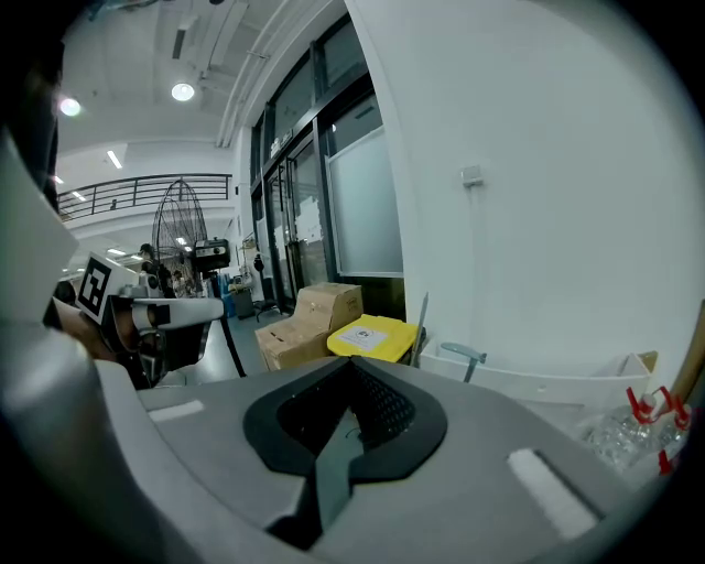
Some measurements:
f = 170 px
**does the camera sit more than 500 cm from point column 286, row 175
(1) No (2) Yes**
1

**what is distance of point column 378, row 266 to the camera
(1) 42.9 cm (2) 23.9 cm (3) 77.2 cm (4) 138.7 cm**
4

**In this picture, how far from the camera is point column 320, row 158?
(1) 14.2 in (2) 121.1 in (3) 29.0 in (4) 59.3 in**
4

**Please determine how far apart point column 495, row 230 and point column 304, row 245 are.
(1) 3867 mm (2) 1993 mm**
2

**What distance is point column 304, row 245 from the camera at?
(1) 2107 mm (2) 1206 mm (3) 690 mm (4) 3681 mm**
1

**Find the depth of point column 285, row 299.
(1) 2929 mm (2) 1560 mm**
1

